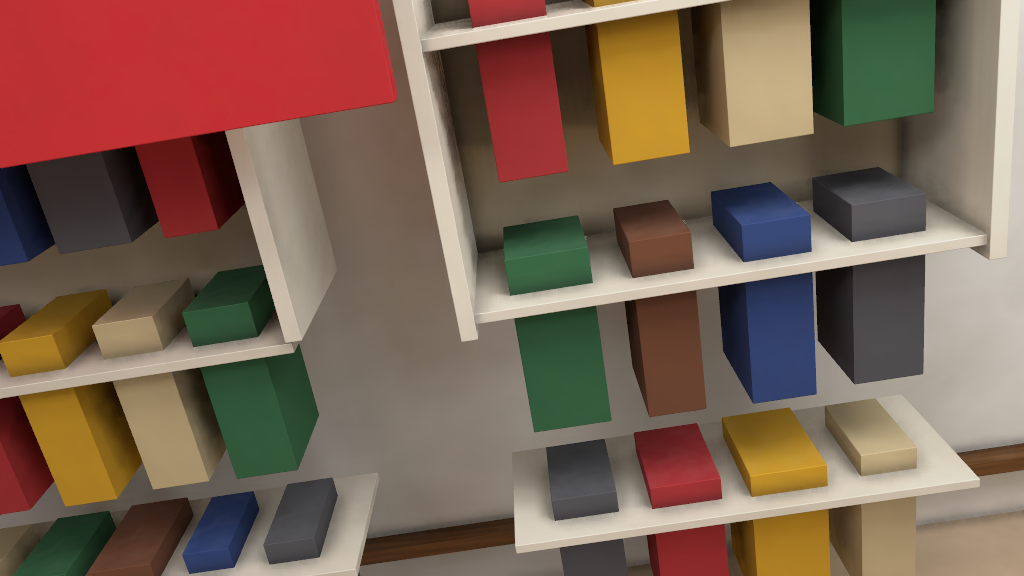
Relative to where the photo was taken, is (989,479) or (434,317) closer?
(434,317)

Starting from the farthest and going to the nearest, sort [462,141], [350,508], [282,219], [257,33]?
[350,508], [462,141], [282,219], [257,33]

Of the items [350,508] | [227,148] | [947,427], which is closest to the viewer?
[227,148]

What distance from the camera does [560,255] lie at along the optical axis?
1.517 meters

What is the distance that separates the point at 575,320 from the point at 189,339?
2.382ft

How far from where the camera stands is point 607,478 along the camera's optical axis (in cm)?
174.4

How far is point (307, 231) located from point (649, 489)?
2.770 feet

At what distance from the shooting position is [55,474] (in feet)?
5.401

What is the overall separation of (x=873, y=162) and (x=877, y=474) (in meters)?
0.630

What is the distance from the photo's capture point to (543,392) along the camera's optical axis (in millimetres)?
1616

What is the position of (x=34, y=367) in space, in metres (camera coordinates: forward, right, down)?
(1.563, -0.877, 0.146)

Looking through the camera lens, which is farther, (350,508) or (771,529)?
(350,508)

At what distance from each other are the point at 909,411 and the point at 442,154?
1.212 metres

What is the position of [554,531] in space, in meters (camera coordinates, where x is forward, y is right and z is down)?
(1.693, 0.085, 0.485)

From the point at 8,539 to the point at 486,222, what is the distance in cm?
128.3

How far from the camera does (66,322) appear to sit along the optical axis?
1.592 metres

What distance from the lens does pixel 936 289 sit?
6.909ft

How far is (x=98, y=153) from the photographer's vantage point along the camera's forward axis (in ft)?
4.713

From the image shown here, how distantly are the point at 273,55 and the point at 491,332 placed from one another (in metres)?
1.115

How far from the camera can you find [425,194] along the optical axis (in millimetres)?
1996

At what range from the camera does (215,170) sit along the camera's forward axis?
1510 millimetres

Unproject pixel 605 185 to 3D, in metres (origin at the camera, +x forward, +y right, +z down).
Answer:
(1.749, 0.192, -0.211)

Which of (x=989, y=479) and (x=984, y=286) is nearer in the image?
(x=984, y=286)
